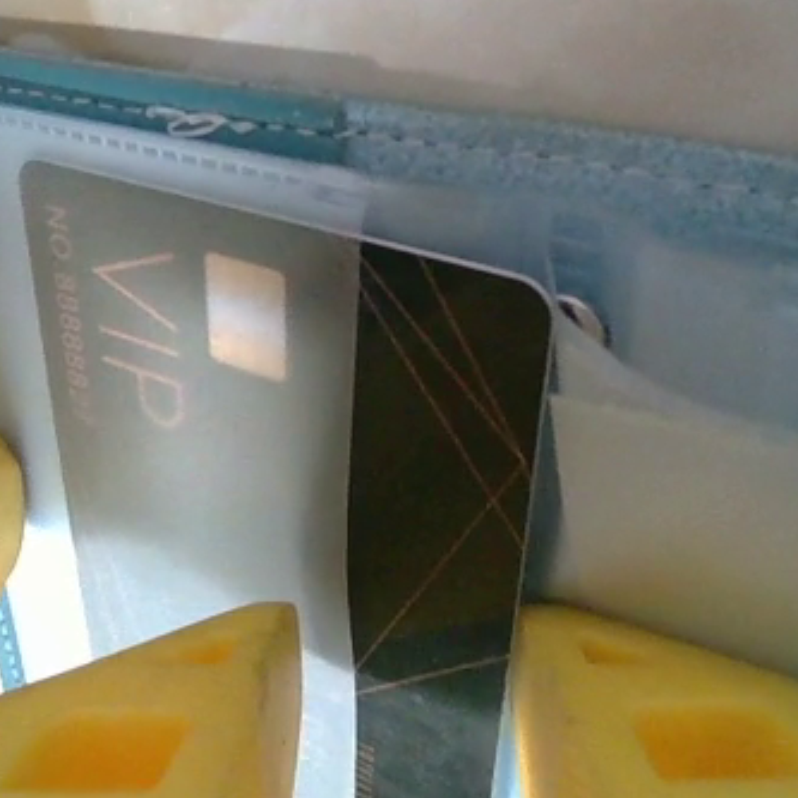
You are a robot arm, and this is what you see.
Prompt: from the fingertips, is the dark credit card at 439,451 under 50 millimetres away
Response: yep

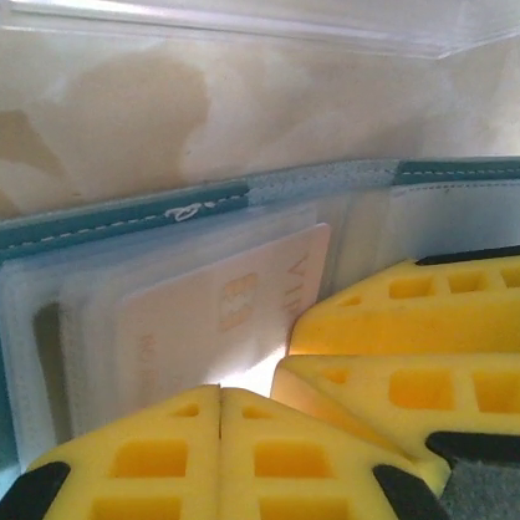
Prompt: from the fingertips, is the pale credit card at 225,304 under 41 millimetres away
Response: yep

